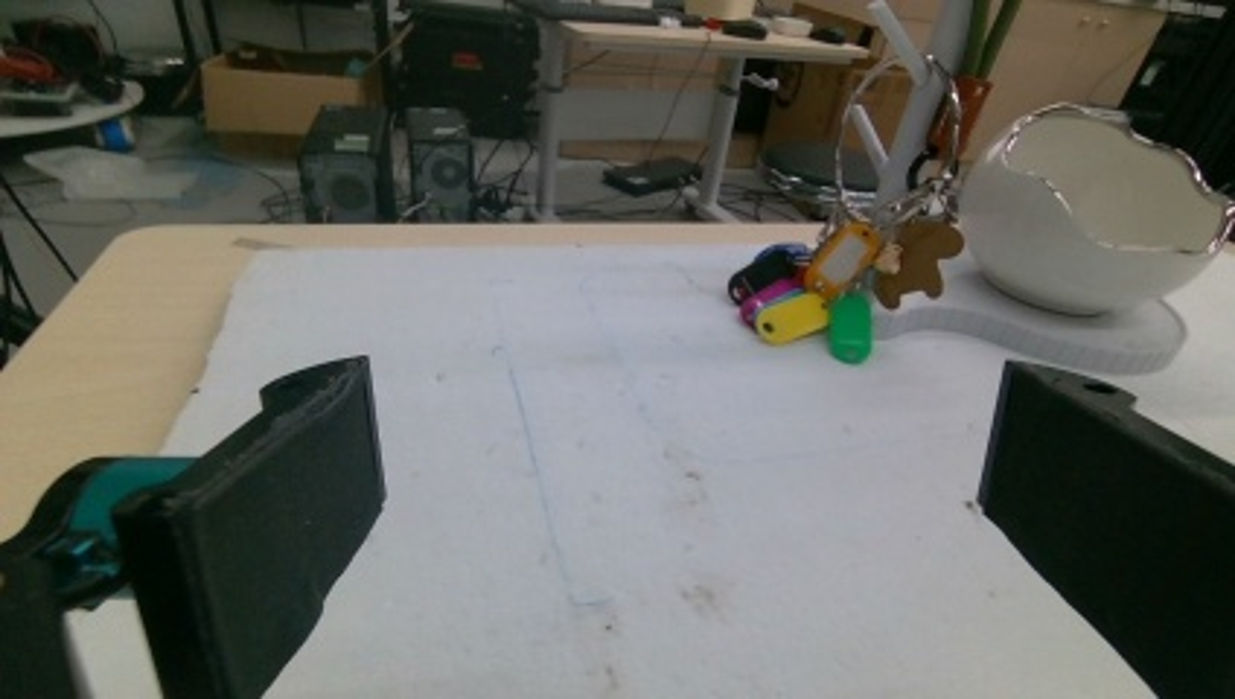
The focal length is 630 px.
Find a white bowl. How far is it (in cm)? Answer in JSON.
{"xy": [1143, 216], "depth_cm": 39.5}
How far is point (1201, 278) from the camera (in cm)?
50.5
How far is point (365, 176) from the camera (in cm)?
139.2
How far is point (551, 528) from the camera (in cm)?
22.3
